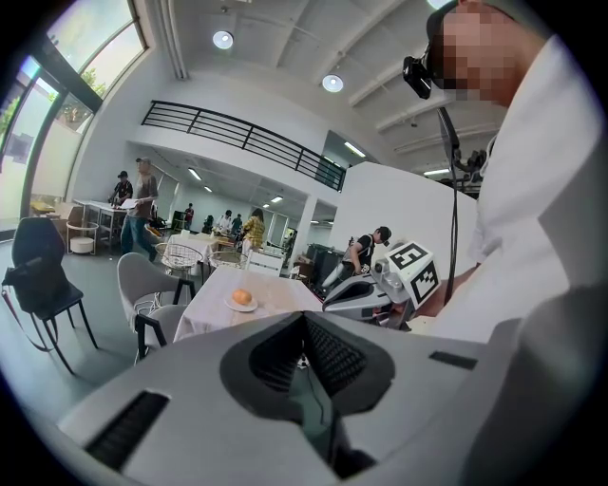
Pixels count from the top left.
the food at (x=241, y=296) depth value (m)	0.58
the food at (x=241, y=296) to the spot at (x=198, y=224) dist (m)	7.37
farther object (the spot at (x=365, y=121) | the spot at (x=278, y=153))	spot at (x=365, y=121)
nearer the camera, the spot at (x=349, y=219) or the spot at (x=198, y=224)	spot at (x=349, y=219)
